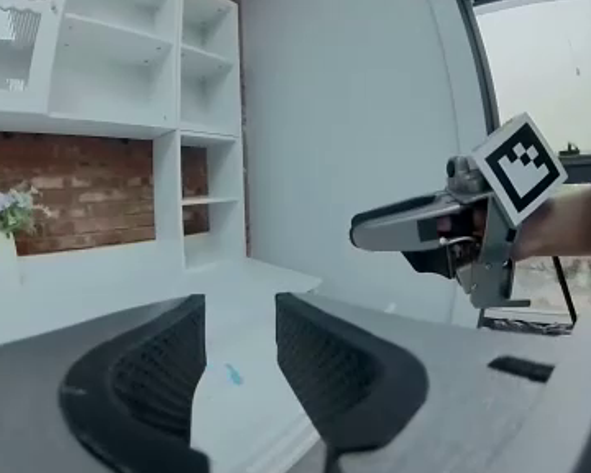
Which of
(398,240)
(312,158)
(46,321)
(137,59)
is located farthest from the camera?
(312,158)

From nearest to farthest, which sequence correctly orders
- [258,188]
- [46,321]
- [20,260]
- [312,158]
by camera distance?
1. [46,321]
2. [20,260]
3. [312,158]
4. [258,188]

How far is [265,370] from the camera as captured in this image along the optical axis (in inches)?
23.36

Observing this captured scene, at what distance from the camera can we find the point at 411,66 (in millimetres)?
795

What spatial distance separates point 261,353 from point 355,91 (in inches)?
40.41

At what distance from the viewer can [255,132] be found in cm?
133.4

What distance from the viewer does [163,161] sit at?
80.5 centimetres

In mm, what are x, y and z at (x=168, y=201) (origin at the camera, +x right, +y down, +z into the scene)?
(-456, -115, 813)

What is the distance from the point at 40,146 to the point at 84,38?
434mm

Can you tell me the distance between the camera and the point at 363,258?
1.109 metres

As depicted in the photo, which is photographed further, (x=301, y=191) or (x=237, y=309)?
(x=301, y=191)

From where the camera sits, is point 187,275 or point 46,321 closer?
point 46,321

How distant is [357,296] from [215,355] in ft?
2.366

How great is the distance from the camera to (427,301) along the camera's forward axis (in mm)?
976

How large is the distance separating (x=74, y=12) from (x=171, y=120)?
64.0 cm

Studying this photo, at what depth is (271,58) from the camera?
114.8 centimetres

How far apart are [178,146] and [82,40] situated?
52.6 cm

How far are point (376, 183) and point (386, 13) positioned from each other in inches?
28.23

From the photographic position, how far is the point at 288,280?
84.6cm

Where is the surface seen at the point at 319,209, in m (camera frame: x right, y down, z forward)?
(0.114, -0.126, 1.190)

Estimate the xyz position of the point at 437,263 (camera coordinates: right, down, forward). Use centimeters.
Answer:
(14.8, 3.2, 25.7)

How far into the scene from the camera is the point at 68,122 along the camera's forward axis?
0.470 meters

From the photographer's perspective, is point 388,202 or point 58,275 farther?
point 388,202
